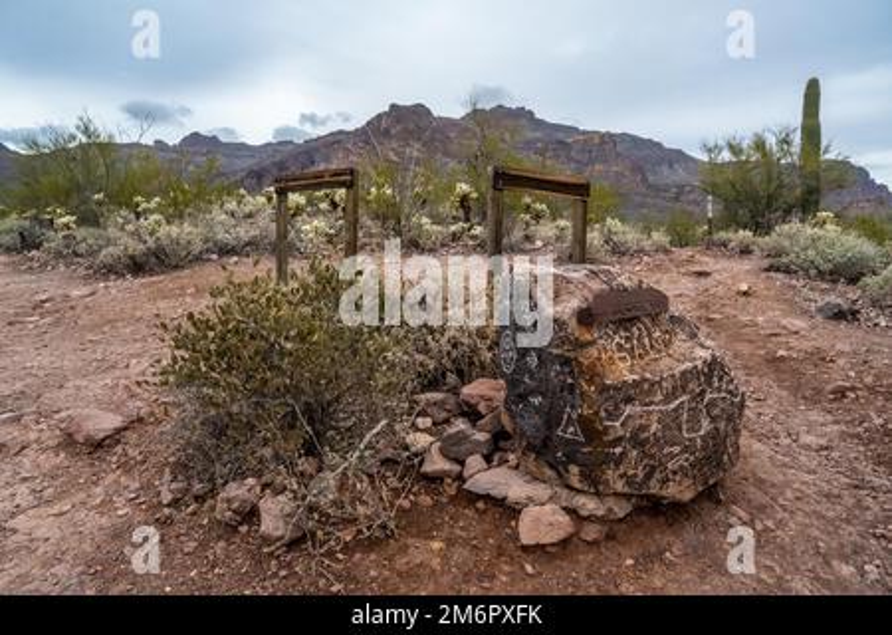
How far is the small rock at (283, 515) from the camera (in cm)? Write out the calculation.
Edges: (281, 494), (281, 543)
Physical size ≈ 17.6 cm
Apparent size = 543 - 494 = 49 px
Focal length ≈ 700 px
Depth = focal length × physical size / apparent size = 700 × 17.6 / 49 = 251.4 cm
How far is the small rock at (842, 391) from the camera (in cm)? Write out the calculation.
Edges: (826, 390), (857, 390)
Physical size ≈ 18.8 cm
Apparent size = 857 - 826 = 31 px
Depth = focal length × physical size / apparent size = 700 × 18.8 / 31 = 424.5 cm
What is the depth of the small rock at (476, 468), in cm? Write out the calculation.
Edges: (461, 475), (486, 461)
Physical size ≈ 11.6 cm
Apparent size = √((486 - 461)² + (475 - 461)²) = 29 px
Depth = focal length × physical size / apparent size = 700 × 11.6 / 29 = 280.0 cm
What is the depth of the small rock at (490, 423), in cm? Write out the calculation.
Edges: (475, 425), (504, 425)
Physical size ≈ 12.6 cm
Apparent size = 504 - 475 = 29 px
Depth = focal length × physical size / apparent size = 700 × 12.6 / 29 = 304.1 cm
